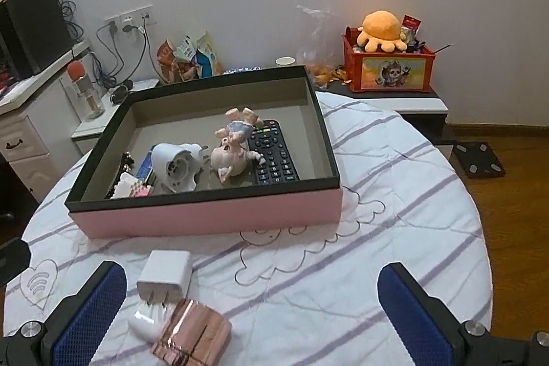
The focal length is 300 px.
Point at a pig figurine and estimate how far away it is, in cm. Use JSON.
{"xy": [230, 159], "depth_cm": 32.0}
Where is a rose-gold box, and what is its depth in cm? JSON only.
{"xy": [181, 112], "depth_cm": 46.3}
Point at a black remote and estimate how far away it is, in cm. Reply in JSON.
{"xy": [268, 141], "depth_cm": 35.8}
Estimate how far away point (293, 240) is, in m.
0.278
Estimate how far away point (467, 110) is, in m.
1.253
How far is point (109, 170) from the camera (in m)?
0.376
